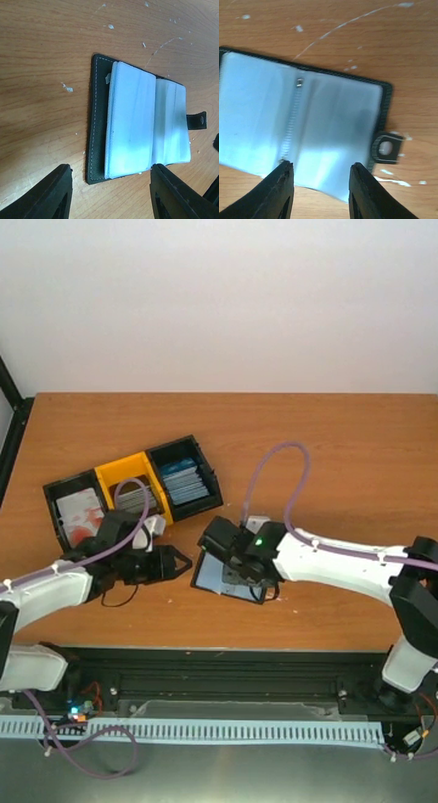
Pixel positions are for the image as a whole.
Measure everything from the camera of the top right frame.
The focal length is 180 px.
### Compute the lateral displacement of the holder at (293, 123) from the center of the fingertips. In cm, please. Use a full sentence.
With respect to the gripper tips, the lateral displacement of the holder at (293, 123) is 2.5 cm left.

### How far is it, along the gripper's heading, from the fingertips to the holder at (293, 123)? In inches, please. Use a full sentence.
The approach depth from the fingertips to the holder at (293, 123) is about 2.2 in.

